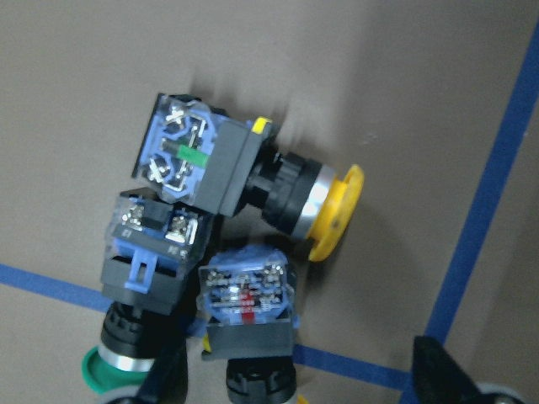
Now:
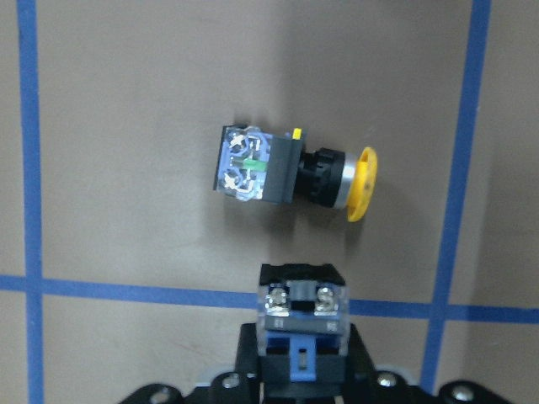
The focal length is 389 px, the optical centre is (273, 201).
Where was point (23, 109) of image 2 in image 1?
out of view
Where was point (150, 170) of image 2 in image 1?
[75, 136]
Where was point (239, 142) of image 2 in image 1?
[178, 120]
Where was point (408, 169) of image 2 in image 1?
[411, 198]
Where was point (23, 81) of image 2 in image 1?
out of view
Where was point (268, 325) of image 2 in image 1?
moved
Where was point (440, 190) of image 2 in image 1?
[449, 235]
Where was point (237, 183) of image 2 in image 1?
[164, 176]
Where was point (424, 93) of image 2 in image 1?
[454, 98]
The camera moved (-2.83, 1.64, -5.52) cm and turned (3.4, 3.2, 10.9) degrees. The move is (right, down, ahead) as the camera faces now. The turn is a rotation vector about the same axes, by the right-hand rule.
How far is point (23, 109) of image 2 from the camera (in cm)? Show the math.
Same point in image 1: out of view, so can't triangulate
Depth by eye ≈ 21.4 cm
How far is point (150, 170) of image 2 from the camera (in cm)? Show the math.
Same point in image 1: (75, 136)
Lens distortion: small
Corrected for the turn = (75, 136) rotated by (-3.4, -3.2, -10.9) degrees = (41, 199)
Parallax in x = 41 - 150 = -109 px
Pixels from centre = 41 - 273 = -232 px
Depth = (focal length * move right - pixels from centre * move ahead) / parallax = (389 * (-2.83) - (-232) * (-5.52)) / (-109) = (-1100.87 - 1280.64) / (-109) = -2381.51 / (-109) = 21.8 cm
